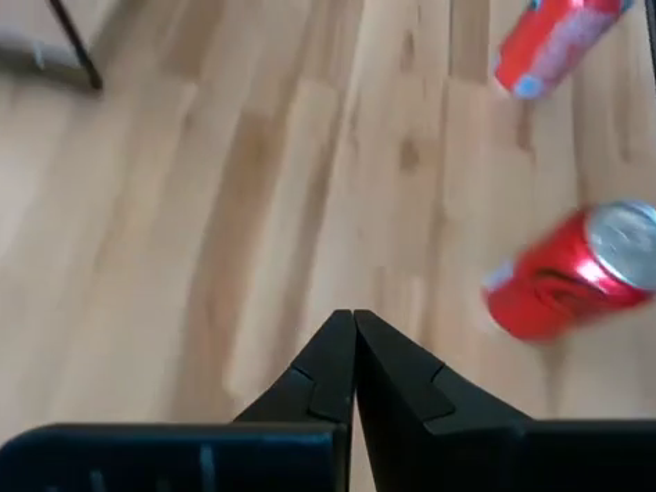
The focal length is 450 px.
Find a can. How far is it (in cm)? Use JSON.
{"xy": [610, 258], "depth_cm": 24.1}
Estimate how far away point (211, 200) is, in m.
0.359
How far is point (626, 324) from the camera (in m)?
0.367
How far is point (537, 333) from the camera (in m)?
0.322
